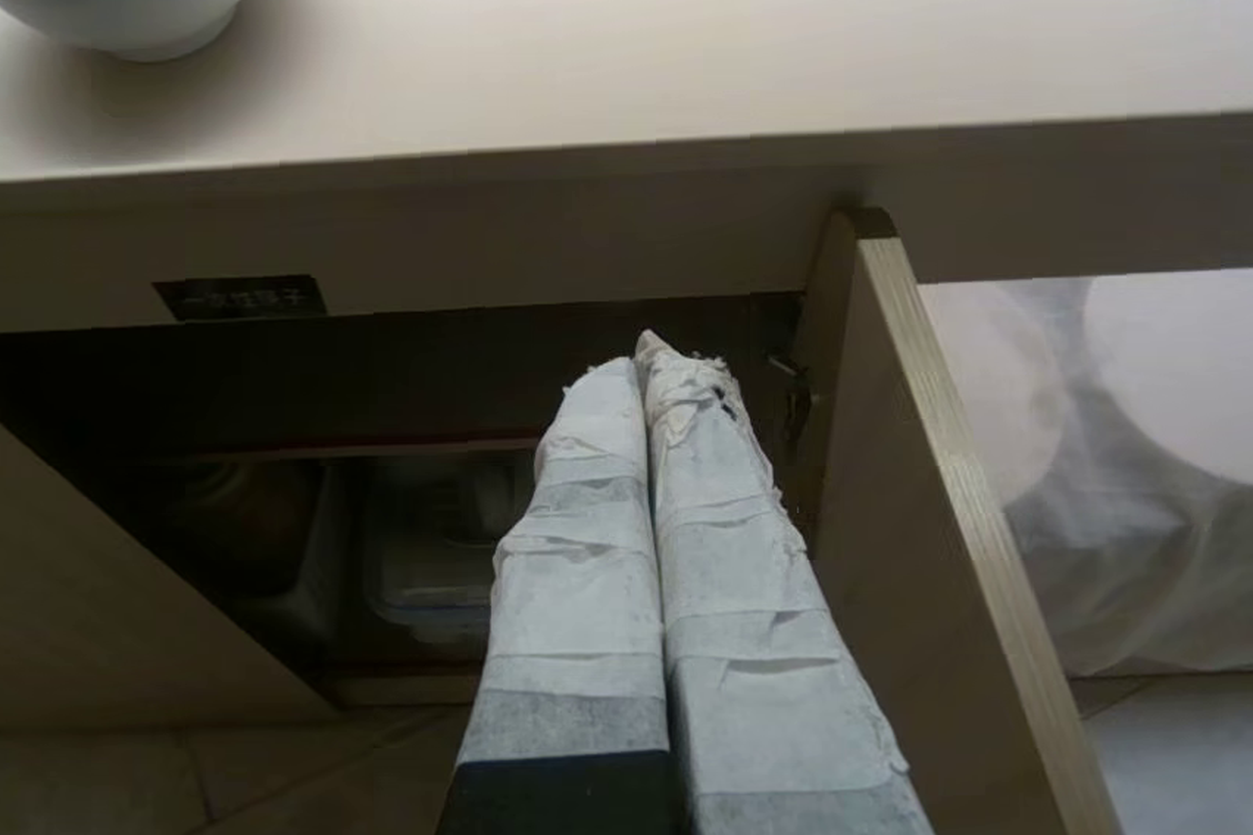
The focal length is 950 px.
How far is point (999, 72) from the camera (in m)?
0.309
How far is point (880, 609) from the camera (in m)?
0.357
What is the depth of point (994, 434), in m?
0.698
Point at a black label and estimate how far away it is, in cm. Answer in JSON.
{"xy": [238, 297], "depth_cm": 38.3}
